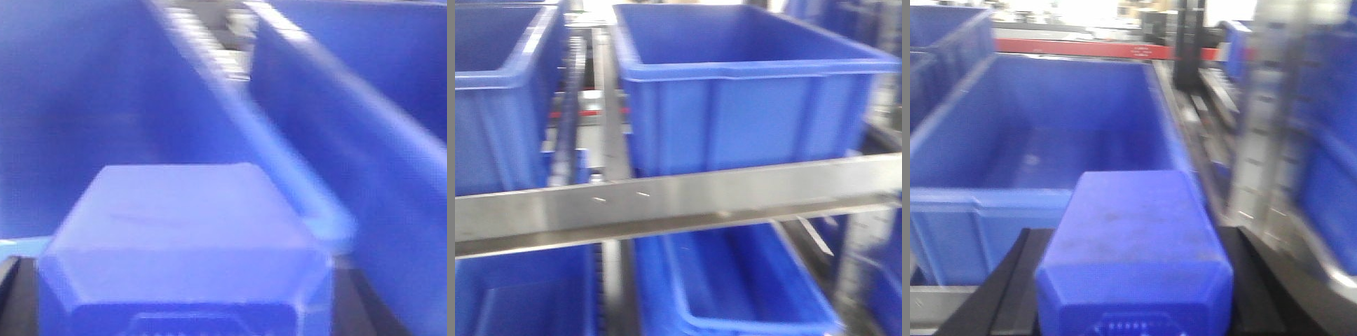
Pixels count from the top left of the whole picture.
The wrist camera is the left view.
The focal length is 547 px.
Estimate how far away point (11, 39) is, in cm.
66.8
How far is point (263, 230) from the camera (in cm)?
9.0
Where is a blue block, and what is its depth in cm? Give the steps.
Pixel: (181, 252)
Endpoints: (39, 318), (331, 318)
Span in the image = 331 - 39 = 292 px
Actual span ≈ 4.2 cm
Distance from the camera = focal length · actual span / span in the image = 547 · 4.2 / 292 = 7.9 cm
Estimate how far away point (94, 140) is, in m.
0.701
